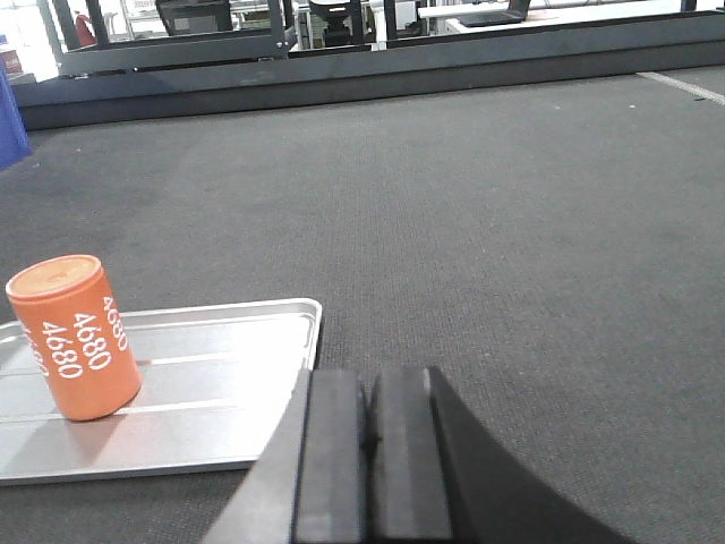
[request] What's the 3D distance the spot at pixel (624, 383) to the spot at pixel (262, 348)? Give it in mm.
[reply] 211 mm.
[request] How far away from the viewer does the spot at pixel (262, 348) sit? Give it in mm.
[reply] 359 mm.
[request] depth from camera for the spot at pixel (624, 383)
Give it in mm.
[reply] 302 mm.
[request] How far are the spot at pixel (502, 320) and the spot at pixel (148, 282) from each other? Give it in mm.
[reply] 281 mm.
[request] closer one? the spot at pixel (148, 282) / the spot at pixel (502, 320)
[reply] The spot at pixel (502, 320).
[request] How much distance separates the camera from the spot at pixel (403, 88)? Give it in mm.
[reply] 982 mm.
[request] Verify: the spot at pixel (503, 400) has smaller depth from the camera than the spot at pixel (207, 150). Write 1 for yes and 0 for no.
[reply] 1
[request] distance from the spot at pixel (503, 400) to the spot at pixel (403, 88)? Give it in mm.
[reply] 774 mm.
